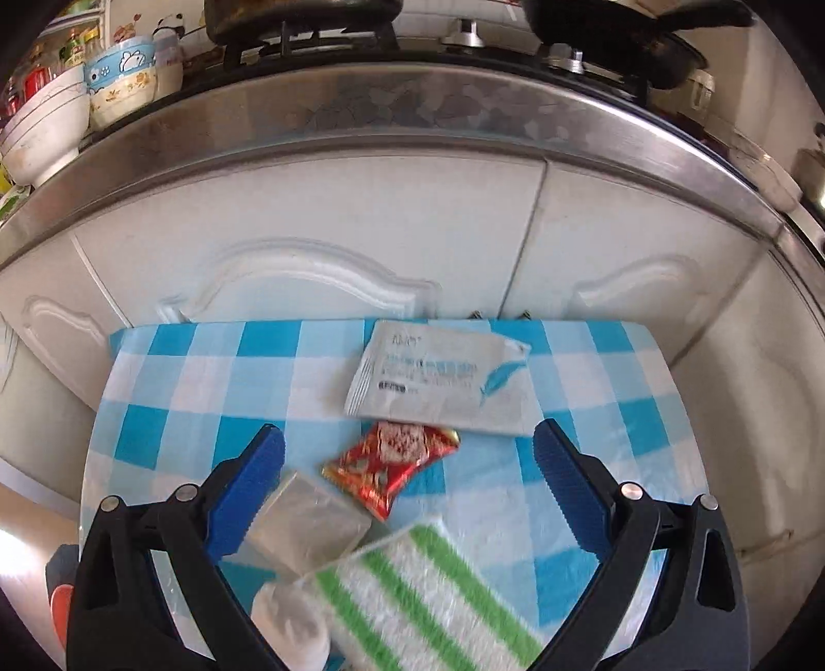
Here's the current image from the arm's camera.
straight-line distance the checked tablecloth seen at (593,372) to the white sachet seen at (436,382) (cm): 15.9
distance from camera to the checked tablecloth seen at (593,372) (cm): 26.1
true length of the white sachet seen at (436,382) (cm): 13.3
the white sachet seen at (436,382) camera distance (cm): 22.7
